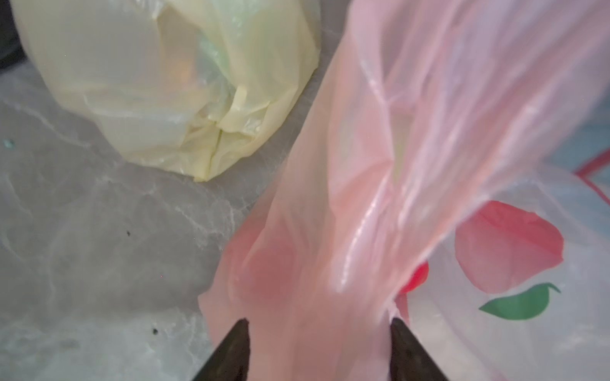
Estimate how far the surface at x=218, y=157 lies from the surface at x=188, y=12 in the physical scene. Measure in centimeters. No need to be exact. They're about 9cm apart.
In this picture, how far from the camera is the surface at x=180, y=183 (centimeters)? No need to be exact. The camera is 21cm from the surface at x=180, y=183.
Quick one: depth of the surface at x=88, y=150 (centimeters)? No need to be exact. The depth is 21cm.
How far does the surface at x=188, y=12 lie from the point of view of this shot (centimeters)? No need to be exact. Roughly 12cm from the viewpoint.
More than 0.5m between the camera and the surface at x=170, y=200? no
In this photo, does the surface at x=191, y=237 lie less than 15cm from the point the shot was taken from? no
